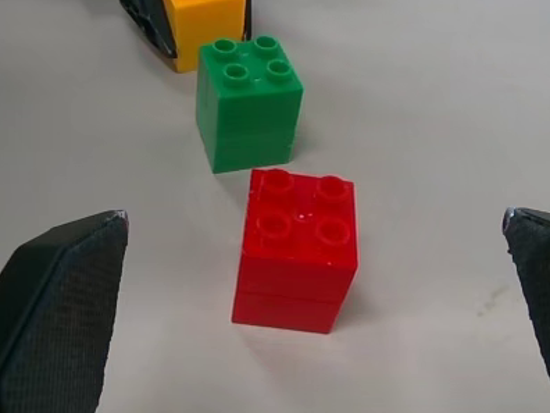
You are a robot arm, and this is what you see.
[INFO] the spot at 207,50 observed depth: 19.4 centimetres
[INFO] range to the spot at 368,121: 23.4 centimetres
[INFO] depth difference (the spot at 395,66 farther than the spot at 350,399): 10.5 centimetres
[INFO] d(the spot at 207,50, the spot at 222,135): 3.2 centimetres
